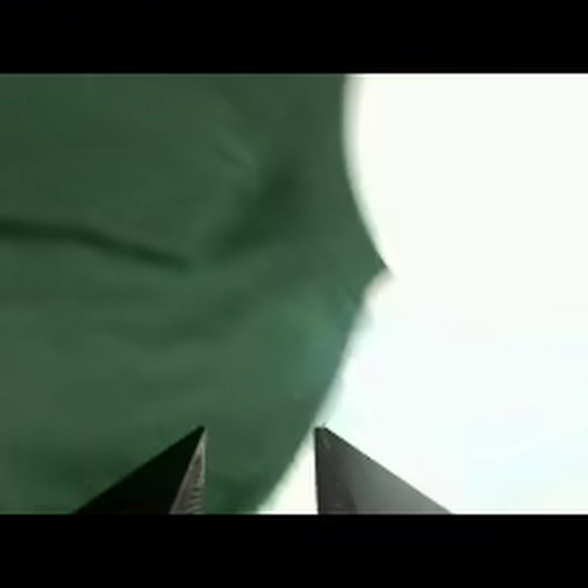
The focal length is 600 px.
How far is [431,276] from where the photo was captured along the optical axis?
282 mm

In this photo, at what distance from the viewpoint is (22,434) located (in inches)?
13.75

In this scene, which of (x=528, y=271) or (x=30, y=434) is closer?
(x=528, y=271)

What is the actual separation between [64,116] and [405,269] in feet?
0.53

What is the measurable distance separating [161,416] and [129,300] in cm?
7.8

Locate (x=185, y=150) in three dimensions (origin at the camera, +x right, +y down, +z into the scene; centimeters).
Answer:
(-3.0, -7.4, 25.2)

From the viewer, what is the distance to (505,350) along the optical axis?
0.30 m

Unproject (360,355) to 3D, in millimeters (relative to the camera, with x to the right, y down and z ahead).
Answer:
(54, 14, 310)

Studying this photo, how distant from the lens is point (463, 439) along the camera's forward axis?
0.34 metres

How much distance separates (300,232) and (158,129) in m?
0.07

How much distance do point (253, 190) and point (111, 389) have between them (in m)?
0.14

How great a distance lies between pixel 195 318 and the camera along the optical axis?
0.30 meters

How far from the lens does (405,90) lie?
23.5 centimetres

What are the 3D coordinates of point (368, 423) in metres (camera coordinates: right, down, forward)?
(0.063, 0.054, 0.337)

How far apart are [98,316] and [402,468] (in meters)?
0.20

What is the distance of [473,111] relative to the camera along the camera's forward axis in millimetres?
239

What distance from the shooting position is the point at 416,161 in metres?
0.25

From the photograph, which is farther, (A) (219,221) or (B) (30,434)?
(B) (30,434)

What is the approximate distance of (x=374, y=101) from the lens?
238 millimetres

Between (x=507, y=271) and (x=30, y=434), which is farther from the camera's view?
(x=30, y=434)

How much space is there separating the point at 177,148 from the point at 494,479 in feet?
0.86
